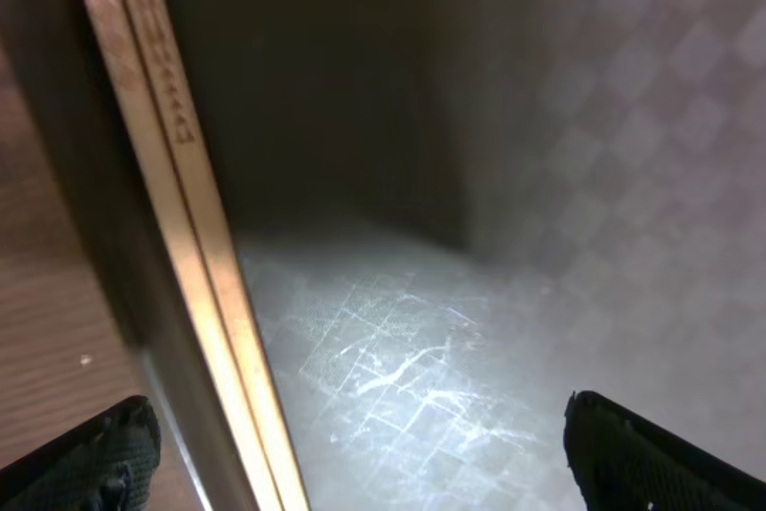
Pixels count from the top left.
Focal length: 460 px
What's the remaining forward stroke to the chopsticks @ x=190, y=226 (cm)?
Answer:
4.0 cm
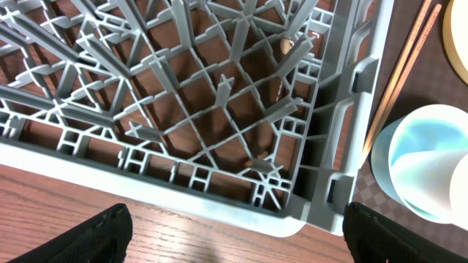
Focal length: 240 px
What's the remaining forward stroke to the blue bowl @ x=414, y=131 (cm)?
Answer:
18.1 cm
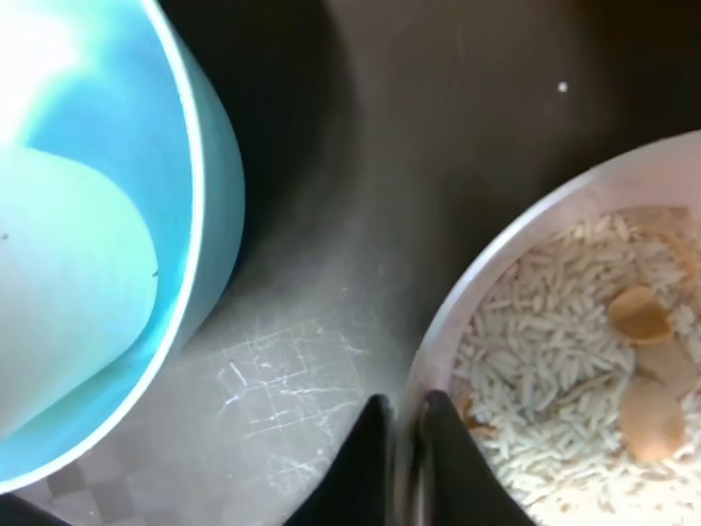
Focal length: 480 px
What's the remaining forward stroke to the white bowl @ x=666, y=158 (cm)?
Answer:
2.9 cm
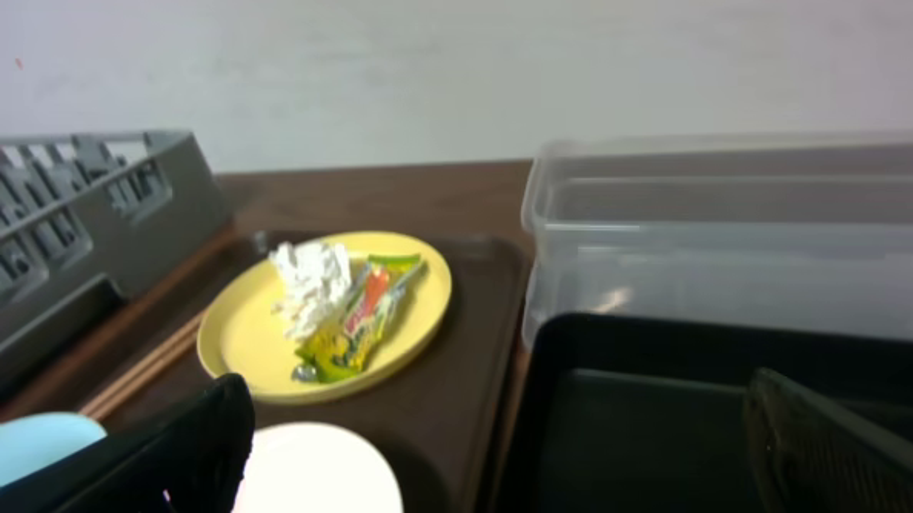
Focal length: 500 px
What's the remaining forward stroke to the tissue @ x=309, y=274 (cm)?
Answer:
26.1 cm
